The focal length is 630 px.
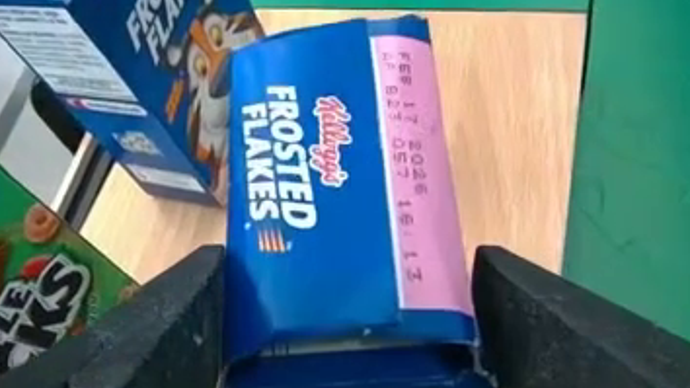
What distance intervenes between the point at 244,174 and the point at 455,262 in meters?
0.037

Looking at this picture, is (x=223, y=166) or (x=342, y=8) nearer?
(x=223, y=166)

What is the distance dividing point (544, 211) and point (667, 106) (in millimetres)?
103

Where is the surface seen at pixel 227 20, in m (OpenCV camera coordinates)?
(-0.044, -0.064, 0.227)

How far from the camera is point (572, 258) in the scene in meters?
0.264

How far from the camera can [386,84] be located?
4.37 inches

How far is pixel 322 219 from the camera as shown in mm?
100

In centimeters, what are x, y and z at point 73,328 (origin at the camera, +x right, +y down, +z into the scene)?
(-7.8, 3.8, 17.6)

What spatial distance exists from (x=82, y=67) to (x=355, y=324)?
0.451 feet

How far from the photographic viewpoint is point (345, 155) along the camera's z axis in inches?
4.14

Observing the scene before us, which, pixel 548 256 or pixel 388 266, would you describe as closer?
pixel 388 266

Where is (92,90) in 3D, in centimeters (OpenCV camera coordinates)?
(-8.2, -3.4, 19.8)

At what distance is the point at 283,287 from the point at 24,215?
0.094 m

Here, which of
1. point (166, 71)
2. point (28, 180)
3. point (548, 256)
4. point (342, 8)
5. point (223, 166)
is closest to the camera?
point (166, 71)

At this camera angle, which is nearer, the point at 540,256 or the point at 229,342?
the point at 229,342

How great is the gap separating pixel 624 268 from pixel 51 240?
8.28 inches

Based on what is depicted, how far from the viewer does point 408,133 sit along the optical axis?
10.7 cm

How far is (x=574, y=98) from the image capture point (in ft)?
0.828

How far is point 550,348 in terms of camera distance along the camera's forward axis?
3.30 inches

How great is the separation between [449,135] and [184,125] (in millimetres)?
105

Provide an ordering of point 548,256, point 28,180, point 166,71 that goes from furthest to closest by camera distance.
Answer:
point 28,180, point 548,256, point 166,71

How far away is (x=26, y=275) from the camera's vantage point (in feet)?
0.519

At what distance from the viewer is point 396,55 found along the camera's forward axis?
4.49 inches
